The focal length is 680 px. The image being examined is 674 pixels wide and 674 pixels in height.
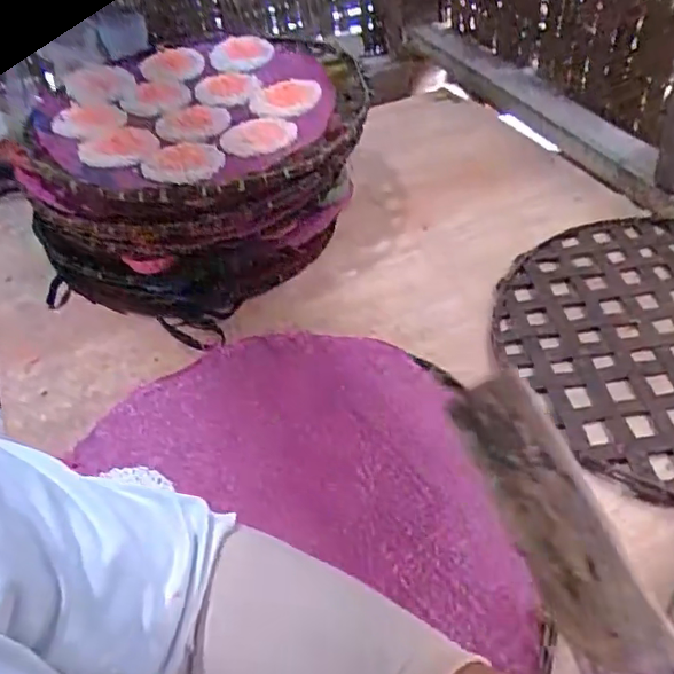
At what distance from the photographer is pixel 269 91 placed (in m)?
0.790

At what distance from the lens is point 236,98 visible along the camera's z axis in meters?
0.763

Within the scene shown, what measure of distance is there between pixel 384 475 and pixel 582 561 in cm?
37.7

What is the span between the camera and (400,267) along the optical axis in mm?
756

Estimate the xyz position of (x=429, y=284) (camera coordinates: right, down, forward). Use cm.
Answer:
(10.1, -5.7, 74.4)

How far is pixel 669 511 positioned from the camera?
53.8 cm

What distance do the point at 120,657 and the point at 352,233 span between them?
55.5 centimetres

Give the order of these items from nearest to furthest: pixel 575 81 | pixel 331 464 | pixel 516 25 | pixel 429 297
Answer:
1. pixel 331 464
2. pixel 429 297
3. pixel 575 81
4. pixel 516 25

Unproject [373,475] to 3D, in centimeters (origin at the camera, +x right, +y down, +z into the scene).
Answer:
(3.0, 11.3, 55.6)

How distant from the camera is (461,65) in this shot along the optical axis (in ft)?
4.342

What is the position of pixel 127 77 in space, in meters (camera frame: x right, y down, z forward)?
(-0.253, -0.314, 0.821)

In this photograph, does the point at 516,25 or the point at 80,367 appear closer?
the point at 80,367

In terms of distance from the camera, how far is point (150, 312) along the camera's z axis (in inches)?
28.48

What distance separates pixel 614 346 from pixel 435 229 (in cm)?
26.6

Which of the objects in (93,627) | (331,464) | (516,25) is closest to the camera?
(93,627)

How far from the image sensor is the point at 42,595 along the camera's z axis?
284 millimetres

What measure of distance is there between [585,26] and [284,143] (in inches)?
27.10

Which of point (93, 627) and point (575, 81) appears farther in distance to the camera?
point (575, 81)

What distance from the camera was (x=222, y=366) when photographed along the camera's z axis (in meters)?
0.640

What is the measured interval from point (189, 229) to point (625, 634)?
551 mm

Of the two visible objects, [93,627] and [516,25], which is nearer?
[93,627]

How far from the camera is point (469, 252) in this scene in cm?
79.7

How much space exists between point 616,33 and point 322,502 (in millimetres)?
929
